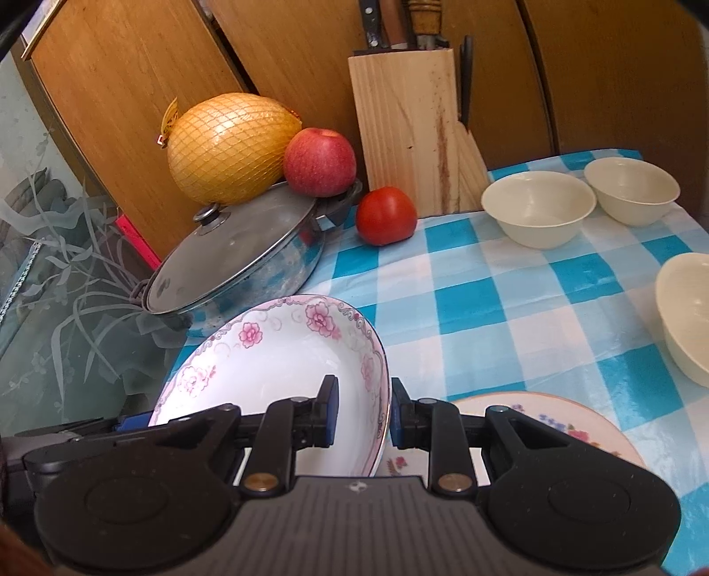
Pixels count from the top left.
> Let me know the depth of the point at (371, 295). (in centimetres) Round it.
It's roughly 33 cm from the lens.
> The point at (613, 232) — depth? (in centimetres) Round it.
26 cm.
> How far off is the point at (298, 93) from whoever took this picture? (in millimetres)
Looks like 366 mm.
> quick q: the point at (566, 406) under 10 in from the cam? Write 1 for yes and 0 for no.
1
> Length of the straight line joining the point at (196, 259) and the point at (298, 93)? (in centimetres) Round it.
roughly 25 cm
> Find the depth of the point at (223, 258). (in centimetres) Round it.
31 cm or so.
